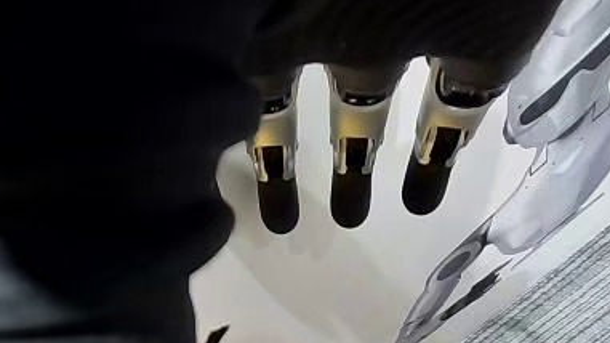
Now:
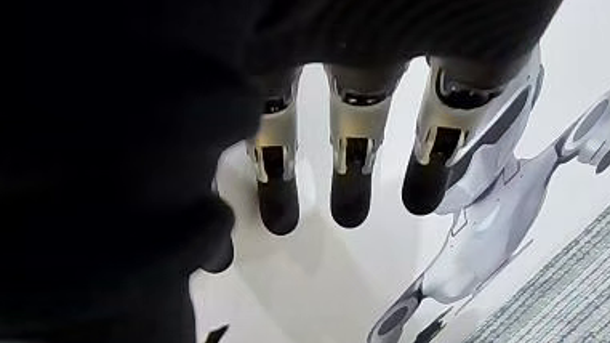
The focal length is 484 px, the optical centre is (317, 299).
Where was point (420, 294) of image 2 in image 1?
[484, 239]
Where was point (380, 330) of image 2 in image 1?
[438, 276]
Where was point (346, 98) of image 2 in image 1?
on the gripper
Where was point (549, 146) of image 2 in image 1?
out of view
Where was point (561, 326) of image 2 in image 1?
out of view
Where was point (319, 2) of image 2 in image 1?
on the gripper
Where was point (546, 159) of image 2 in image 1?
out of view
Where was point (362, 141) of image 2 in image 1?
on the gripper
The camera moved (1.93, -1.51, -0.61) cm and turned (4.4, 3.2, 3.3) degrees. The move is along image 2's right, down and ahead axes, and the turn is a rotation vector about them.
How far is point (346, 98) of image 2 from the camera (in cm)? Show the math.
In image 1: it moves with the camera, so can't triangulate
Depth: about 11.0 cm
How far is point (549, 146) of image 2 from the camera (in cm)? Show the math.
In image 1: out of view, so can't triangulate
Depth: about 31.3 cm
